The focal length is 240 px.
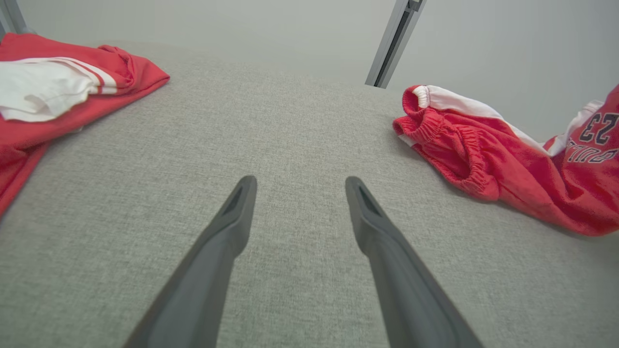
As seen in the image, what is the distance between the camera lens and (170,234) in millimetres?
142

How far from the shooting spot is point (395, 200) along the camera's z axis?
0.20 metres

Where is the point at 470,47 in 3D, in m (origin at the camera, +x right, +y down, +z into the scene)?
(0.447, -0.332, 0.638)

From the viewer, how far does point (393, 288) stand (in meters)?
0.06

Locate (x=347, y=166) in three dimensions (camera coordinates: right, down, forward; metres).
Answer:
(0.035, -0.001, 0.213)

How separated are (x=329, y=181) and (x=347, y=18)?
0.57 metres

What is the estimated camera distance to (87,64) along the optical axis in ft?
0.67

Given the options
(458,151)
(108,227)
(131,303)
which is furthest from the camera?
(458,151)

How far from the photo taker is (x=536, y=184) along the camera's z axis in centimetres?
20.5

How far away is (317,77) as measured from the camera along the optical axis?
347mm

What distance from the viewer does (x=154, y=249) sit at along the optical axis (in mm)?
134

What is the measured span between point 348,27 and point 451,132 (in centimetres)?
52.3

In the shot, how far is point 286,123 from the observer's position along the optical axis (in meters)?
0.24

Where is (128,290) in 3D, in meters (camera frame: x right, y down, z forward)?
(-0.093, 0.064, 0.118)

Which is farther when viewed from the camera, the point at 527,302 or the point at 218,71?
the point at 218,71

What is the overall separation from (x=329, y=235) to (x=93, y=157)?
0.18m

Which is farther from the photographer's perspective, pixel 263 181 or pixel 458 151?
pixel 458 151

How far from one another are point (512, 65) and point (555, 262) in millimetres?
723

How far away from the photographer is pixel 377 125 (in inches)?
10.85

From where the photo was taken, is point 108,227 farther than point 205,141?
No

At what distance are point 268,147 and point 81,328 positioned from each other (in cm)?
16.0

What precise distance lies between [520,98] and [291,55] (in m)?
0.73

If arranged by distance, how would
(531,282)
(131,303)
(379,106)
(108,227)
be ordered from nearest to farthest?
1. (131,303)
2. (108,227)
3. (531,282)
4. (379,106)
